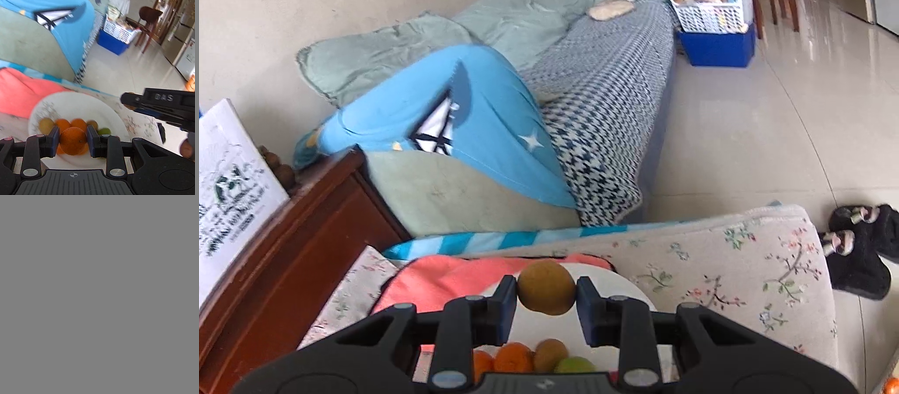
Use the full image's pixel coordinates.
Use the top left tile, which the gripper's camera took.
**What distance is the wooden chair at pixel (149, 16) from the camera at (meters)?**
2.14

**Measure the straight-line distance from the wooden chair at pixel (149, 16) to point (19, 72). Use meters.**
2.50

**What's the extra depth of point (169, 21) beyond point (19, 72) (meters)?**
3.49

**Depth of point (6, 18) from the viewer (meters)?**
0.31

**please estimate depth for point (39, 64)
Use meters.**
0.40

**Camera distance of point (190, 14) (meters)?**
2.35

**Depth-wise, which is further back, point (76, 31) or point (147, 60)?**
point (147, 60)

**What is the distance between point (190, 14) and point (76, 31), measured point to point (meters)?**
3.30

